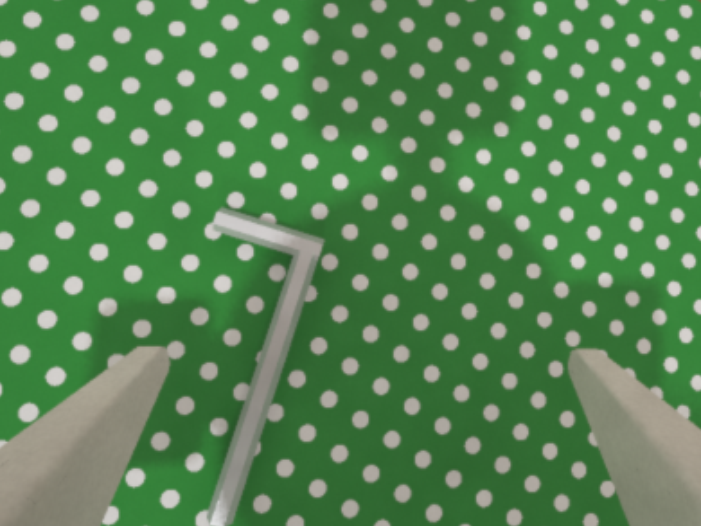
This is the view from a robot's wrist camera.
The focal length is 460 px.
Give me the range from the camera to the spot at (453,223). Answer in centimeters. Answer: Somewhere near 11.7 centimeters.
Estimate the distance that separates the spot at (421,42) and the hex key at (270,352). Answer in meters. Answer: Somewhere around 0.089 meters.
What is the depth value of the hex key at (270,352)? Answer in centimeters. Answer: Around 10.8 centimeters.
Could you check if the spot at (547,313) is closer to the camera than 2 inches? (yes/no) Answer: No
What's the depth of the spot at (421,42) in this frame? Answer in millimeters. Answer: The spot at (421,42) sits about 118 millimeters away.
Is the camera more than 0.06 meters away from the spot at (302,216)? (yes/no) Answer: Yes
